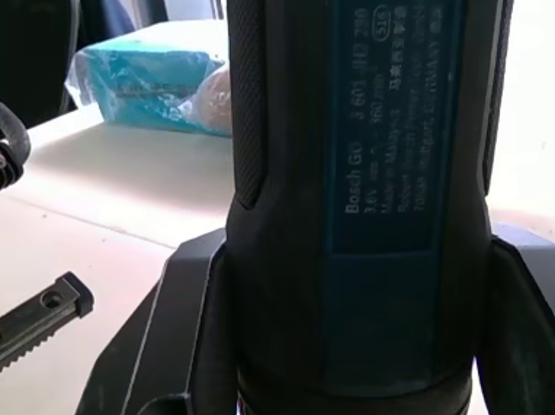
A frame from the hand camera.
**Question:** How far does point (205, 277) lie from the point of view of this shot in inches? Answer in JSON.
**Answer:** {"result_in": 2.9}

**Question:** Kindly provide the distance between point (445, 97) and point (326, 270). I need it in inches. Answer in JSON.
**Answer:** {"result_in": 1.0}

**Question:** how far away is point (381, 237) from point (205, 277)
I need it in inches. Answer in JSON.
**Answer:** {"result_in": 0.9}

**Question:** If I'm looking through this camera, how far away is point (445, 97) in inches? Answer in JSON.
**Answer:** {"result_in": 2.5}

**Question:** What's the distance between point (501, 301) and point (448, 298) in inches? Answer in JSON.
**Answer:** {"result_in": 0.3}

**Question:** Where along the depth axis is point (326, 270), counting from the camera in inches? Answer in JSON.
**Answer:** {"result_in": 2.8}

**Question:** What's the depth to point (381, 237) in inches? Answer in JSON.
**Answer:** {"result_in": 2.7}

